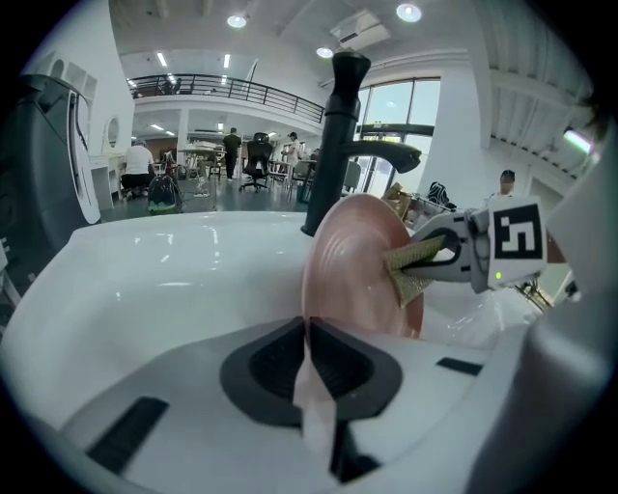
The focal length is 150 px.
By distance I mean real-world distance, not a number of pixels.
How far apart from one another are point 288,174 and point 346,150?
305.7cm

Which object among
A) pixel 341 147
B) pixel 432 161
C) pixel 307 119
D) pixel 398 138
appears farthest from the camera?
pixel 307 119

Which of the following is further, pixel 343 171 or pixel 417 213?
pixel 417 213

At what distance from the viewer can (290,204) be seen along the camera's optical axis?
2.427m

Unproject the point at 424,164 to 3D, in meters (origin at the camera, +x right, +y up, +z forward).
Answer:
(2.977, 2.088, 2.801)

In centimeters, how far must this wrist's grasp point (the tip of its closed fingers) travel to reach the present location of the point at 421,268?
17.0

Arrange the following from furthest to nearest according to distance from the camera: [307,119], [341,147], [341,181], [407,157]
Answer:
[307,119] → [341,181] → [341,147] → [407,157]

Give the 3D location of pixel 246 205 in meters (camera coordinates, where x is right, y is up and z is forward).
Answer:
(-0.846, 0.586, 1.920)

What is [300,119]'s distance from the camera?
4543 millimetres

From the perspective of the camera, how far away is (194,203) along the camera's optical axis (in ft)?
5.183

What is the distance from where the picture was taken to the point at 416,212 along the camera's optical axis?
261.7 centimetres

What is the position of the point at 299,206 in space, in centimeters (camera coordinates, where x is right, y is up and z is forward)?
(-11.9, 66.6, 238.5)

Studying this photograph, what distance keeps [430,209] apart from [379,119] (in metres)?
3.393

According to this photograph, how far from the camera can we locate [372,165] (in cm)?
407.6

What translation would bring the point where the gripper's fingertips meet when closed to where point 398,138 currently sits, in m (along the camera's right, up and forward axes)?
(2.613, 3.166, 3.083)

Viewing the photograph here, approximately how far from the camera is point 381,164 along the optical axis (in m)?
3.809

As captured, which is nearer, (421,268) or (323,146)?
(323,146)

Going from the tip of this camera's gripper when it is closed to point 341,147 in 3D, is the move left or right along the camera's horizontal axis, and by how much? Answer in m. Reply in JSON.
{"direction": "right", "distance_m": 0.030}

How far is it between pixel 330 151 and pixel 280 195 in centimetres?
297.3

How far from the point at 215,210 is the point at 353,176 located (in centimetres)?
162.2

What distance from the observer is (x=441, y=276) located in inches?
5.95

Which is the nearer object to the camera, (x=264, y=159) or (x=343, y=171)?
(x=343, y=171)

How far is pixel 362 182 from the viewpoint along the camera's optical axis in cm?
450.8

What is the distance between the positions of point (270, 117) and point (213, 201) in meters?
4.651

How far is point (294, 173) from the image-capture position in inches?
106.42

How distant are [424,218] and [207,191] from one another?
13.745 feet
